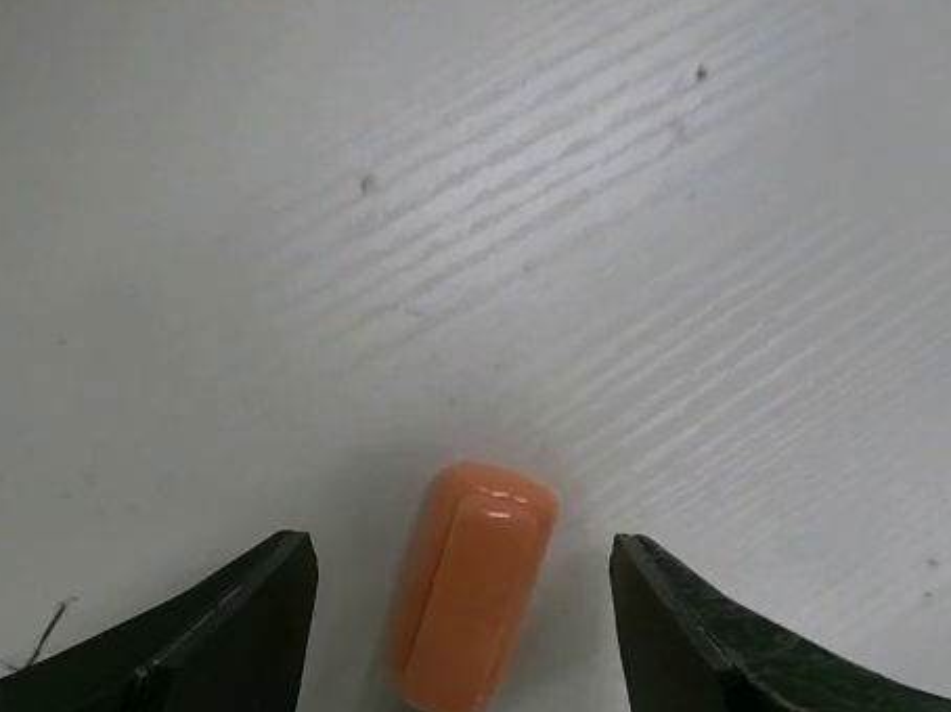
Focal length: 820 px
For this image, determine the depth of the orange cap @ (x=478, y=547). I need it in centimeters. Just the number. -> 15.1
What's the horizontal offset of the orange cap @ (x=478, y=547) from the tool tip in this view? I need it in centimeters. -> 0.3 to the right
